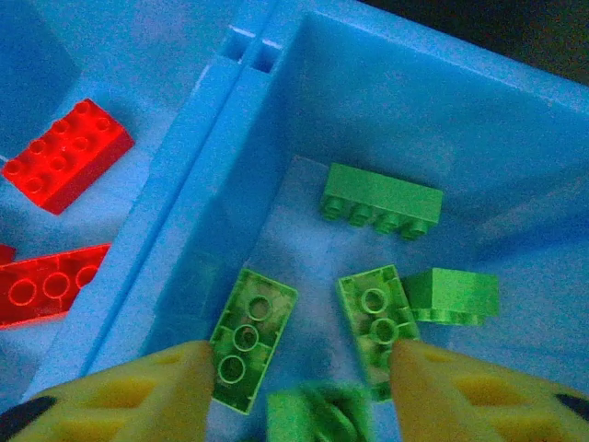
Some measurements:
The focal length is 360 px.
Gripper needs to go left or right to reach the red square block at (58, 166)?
left

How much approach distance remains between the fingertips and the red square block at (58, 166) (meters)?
~0.125 meters

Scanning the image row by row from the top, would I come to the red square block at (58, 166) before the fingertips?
yes

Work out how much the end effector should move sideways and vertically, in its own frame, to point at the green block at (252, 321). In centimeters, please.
left 2.4 centimeters / down 5.5 centimeters

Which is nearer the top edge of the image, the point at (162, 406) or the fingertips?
the fingertips

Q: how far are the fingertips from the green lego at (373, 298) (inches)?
~4.2 inches

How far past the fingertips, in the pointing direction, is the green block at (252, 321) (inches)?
~3.0 inches

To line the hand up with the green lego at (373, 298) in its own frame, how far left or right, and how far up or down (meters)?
right 0.039 meters / down 0.048 meters

